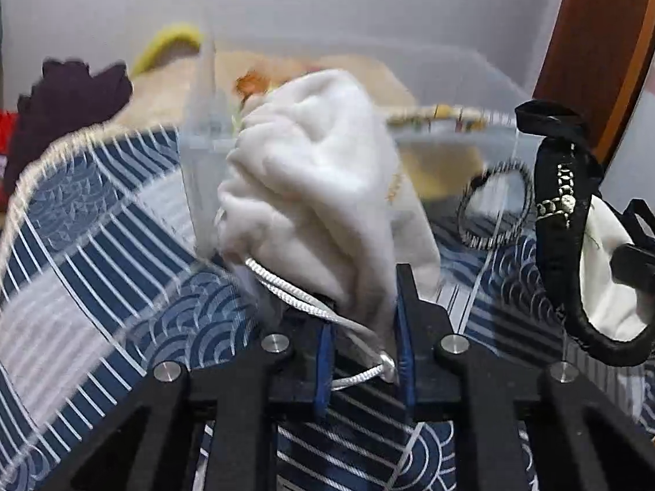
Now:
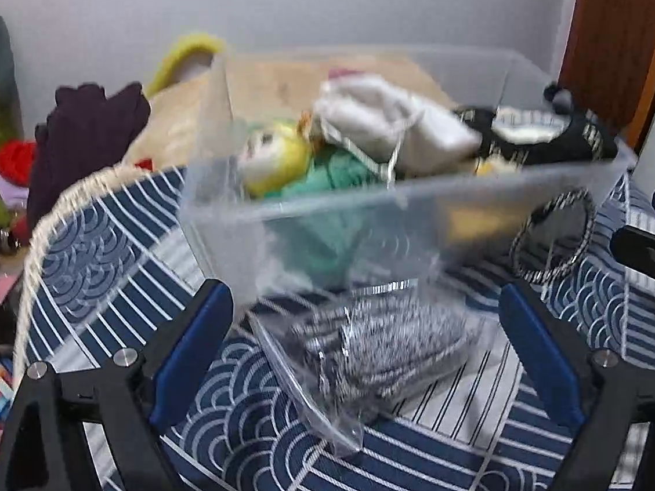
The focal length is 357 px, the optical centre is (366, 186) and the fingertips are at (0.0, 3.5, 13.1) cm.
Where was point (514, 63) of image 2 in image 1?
[477, 66]
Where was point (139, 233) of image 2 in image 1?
[124, 179]
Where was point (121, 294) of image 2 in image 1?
[103, 230]
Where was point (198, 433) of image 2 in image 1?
[160, 353]
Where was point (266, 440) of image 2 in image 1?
[223, 362]
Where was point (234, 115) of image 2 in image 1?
[217, 88]
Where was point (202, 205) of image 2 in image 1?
[199, 133]
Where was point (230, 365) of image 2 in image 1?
[197, 294]
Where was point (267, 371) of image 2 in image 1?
[232, 300]
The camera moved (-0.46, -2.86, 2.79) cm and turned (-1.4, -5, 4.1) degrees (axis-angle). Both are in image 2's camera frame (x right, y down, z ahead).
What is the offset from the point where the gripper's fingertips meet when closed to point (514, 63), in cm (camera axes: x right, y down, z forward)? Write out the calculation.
Match in image 1: (477, 66)
Lens distortion: too large to triangulate
Estimated depth ≈ 28.4 cm
Right of the camera ≈ 13.1 cm
Down from the camera ≈ -10.9 cm
Offset = (right, down, depth) - fingertips = (13.1, -10.9, 28.4) - (0.0, 3.5, 13.1) = (13.1, -14.4, 15.3) cm
Would closing now pinch that exact spot? no
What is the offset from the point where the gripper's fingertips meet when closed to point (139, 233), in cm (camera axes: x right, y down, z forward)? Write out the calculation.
Match in image 1: (124, 179)
Lens distortion: too large to triangulate
Estimated depth ≈ 19.6 cm
Right of the camera ≈ -14.7 cm
Down from the camera ≈ 3.1 cm
Offset = (right, down, depth) - fingertips = (-14.7, 3.1, 19.6) - (0.0, 3.5, 13.1) = (-14.7, -0.4, 6.5) cm
Would closing now pinch that exact spot? no
